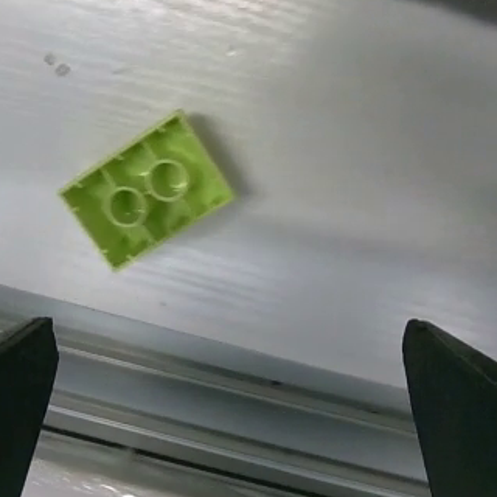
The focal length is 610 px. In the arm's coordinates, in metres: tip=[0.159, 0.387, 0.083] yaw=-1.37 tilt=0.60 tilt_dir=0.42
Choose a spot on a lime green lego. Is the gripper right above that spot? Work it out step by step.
Lime green lego: pixel (160, 184)
Going straight down, the gripper lands at: (263, 257)
Gap right in the image ≈ -0.030 m
Gap up in the image ≈ 0.029 m
Image right, in the arm's axes = (cos(yaw), sin(yaw)) = (cos(-1.37), sin(-1.37)) = (0.199, -0.980)
Image up, in the arm's axes = (-sin(yaw), cos(yaw)) = (0.980, 0.199)
Move = gap right · image right + gap up · image up = -0.030 · (0.199, -0.980) + 0.029 · (0.980, 0.199) = (0.022, 0.035) m
Goal = tip + move = (0.159, 0.387) + (0.022, 0.035) = (0.181, 0.422) m
Distance to move = √(0.022² + 0.035²) = 0.041 m
Lined up (within 0.02 m)? 0.041 ≥ 0.02, so no
